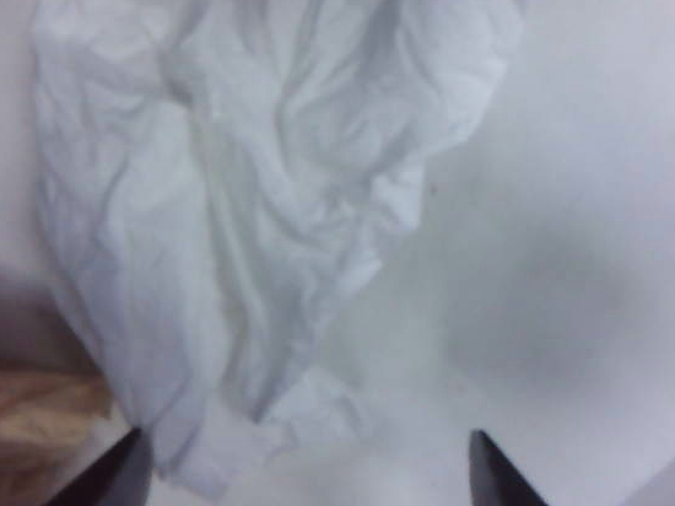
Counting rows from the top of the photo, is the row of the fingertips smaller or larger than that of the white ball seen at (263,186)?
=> The row number is larger for the fingertips.
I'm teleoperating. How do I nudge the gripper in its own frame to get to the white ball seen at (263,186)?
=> Approximately 1.1 cm to the left, 2.9 cm up and 3.7 cm forward.
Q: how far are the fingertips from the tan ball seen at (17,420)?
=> roughly 7.1 cm
